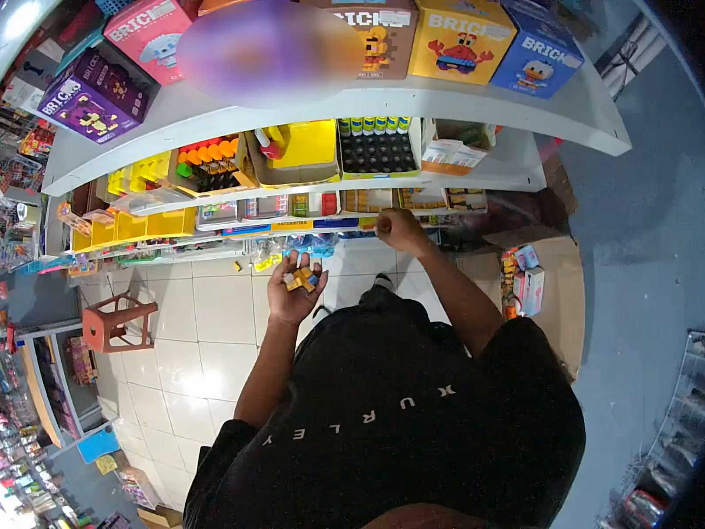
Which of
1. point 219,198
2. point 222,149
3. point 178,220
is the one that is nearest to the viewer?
point 222,149

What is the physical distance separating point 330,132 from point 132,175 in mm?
371

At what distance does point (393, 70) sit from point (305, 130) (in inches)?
11.33

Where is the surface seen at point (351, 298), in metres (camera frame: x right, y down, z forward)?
(-0.004, 0.184, 1.467)

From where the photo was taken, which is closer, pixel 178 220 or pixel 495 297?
pixel 495 297

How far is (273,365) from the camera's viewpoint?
1.469 feet

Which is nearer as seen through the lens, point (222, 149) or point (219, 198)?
point (222, 149)

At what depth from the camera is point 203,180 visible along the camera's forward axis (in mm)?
424

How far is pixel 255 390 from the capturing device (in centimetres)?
42.5

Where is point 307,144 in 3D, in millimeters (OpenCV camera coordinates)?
(-74, -210, 437)

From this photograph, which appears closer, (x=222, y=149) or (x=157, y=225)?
(x=222, y=149)

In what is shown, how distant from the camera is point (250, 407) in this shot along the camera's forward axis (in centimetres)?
40.5

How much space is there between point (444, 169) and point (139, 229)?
102.1 centimetres

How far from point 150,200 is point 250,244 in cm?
83.7

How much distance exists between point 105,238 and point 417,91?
4.262 ft

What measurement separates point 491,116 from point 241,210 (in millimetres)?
697

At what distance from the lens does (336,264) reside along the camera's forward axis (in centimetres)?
144.1

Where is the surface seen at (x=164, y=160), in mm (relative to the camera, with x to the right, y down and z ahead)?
(-311, -180, 352)

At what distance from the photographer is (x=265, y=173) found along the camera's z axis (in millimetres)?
434

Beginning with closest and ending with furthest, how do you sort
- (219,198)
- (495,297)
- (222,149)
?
(222,149) → (219,198) → (495,297)

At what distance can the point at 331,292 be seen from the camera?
1.462 metres

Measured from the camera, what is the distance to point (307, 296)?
0.510m

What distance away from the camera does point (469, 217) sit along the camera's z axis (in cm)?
101.7
